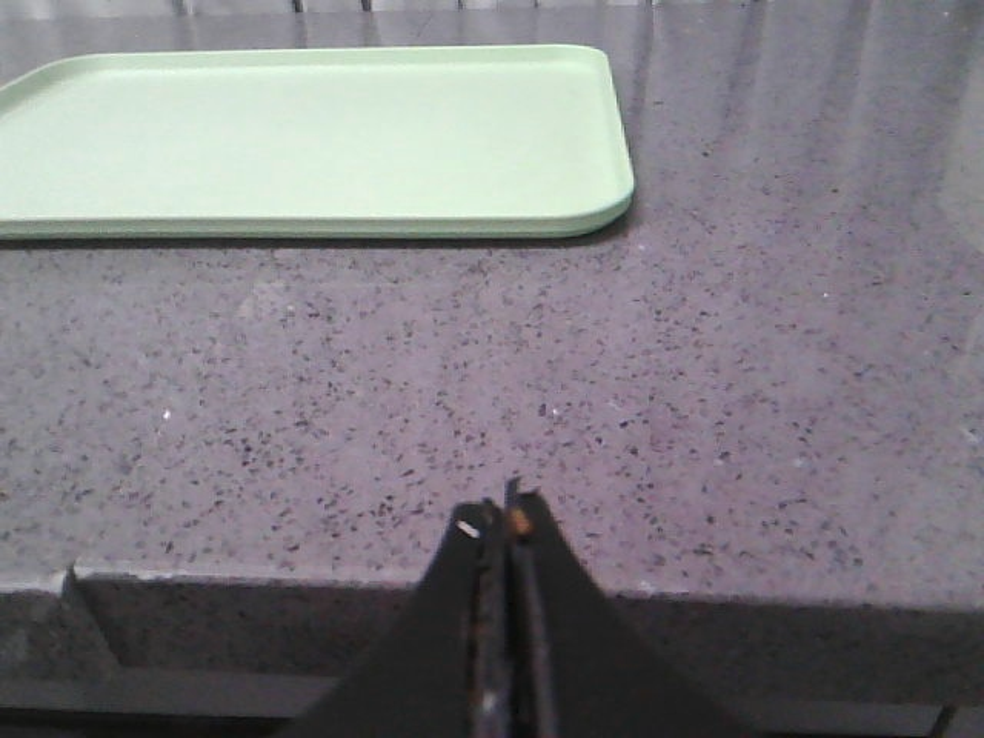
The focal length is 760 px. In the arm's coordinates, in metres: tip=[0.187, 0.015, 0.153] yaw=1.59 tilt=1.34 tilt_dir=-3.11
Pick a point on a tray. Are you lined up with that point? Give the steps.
Tray: pixel (425, 142)
Where the gripper would land if it went straight down: (523, 734)
Gap right in the picture: about -0.040 m
Gap up in the picture: about 0.312 m
Picture right, in the arm's axes = (cos(yaw), sin(yaw)) = (cos(1.59), sin(1.59)) = (-0.019, 1.000)
Picture up, in the arm's axes = (-sin(yaw), cos(yaw)) = (-1.000, -0.019)
Move = gap right * picture right + gap up * picture up = -0.040 * (-0.019, 1.000) + 0.312 * (-1.000, -0.019) = (-0.311, -0.046) m
Target = tip + move = (0.187, 0.015) + (-0.311, -0.046) = (-0.124, -0.031) m
Distance to move = sqrt((-0.311)^2 + (-0.046)^2) = 0.314 m
Lined up (within 0.02 m)? 0.314 >= 0.02, so no
